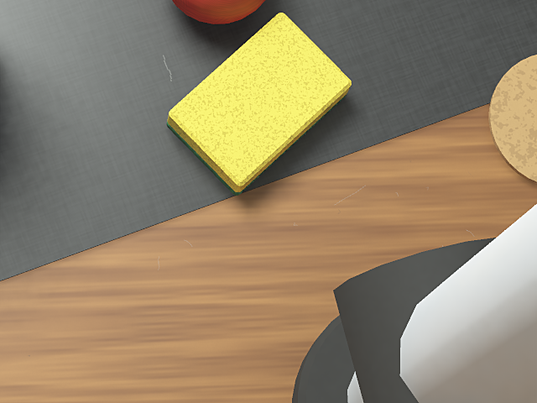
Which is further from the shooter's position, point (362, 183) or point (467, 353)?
point (362, 183)

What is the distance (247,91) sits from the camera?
1.157 m

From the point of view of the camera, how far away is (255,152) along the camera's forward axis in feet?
3.767

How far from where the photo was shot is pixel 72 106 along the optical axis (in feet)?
3.833

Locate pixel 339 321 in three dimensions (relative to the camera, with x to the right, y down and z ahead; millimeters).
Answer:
(40, 68, 1120)

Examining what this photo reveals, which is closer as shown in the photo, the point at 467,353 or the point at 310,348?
the point at 467,353

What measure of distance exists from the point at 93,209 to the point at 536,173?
26.5 centimetres

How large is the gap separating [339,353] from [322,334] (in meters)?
0.015

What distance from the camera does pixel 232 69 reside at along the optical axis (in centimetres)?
116.0

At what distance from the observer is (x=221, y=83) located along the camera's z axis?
1.157 metres

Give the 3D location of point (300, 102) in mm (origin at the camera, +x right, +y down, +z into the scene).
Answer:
(19, -58, 1159)

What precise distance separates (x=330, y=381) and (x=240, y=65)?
194mm

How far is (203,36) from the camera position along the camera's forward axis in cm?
118.9

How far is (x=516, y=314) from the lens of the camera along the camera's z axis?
0.805 metres

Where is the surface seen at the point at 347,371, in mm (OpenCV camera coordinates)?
(44, 95, 1112)

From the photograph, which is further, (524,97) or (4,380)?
(524,97)

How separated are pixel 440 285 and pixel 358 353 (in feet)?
0.277

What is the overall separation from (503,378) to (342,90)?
34.1 cm

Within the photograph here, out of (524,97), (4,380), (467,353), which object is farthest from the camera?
(524,97)

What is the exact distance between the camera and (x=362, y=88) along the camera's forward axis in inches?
46.92

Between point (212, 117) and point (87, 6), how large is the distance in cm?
10.7

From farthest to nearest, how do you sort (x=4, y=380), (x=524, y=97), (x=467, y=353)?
(x=524, y=97)
(x=4, y=380)
(x=467, y=353)

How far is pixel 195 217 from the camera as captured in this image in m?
1.161
